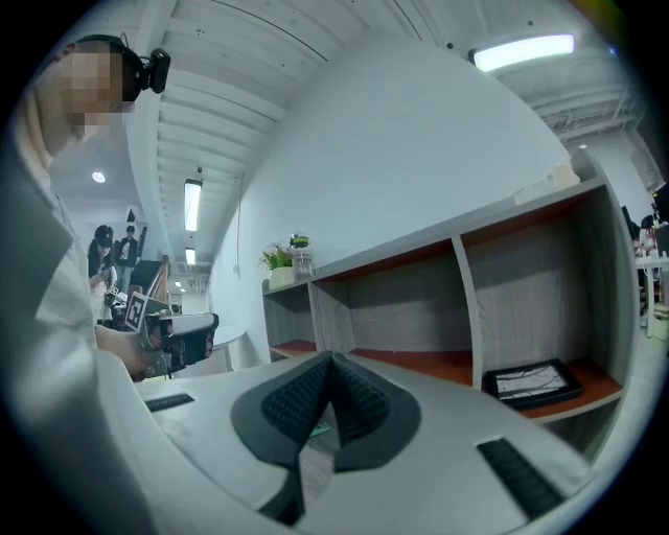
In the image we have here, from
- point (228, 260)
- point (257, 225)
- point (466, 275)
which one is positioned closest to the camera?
point (466, 275)

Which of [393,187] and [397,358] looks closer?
[397,358]

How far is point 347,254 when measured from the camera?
1.550 ft

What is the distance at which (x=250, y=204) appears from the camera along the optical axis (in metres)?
1.228

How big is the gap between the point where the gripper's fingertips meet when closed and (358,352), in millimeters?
335

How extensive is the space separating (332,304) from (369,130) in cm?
57.0

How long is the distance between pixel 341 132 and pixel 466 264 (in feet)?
2.141

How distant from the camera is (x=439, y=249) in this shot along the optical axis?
22.6cm

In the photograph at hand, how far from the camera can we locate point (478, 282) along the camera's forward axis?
0.763ft

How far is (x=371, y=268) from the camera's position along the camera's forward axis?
315mm

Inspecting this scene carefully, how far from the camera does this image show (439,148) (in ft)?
0.926

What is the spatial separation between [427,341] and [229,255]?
2.071m

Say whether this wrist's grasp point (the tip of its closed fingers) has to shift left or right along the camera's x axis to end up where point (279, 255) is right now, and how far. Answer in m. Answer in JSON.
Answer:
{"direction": "left", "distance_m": 0.196}

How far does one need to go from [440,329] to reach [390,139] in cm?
51.7

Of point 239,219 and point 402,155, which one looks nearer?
point 402,155

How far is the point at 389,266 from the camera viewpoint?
334 millimetres

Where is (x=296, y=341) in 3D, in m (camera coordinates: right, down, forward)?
(-0.151, 0.297, 0.582)

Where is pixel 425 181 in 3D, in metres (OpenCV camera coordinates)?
(0.217, -0.202, 0.313)

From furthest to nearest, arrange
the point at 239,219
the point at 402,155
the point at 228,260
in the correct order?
the point at 228,260
the point at 239,219
the point at 402,155

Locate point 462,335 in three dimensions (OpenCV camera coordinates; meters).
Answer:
(0.254, 0.137, 0.245)

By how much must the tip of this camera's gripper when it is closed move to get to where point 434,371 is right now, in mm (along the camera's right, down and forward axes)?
(174, 122, 101)

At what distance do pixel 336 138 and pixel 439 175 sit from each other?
0.453m

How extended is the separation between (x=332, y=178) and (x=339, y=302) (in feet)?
1.442

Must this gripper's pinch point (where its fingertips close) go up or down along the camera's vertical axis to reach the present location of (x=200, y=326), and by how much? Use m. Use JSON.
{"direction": "down", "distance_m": 0.047}

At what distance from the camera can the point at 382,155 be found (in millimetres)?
393

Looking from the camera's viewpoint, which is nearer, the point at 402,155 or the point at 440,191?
the point at 440,191

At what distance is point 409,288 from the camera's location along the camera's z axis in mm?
334
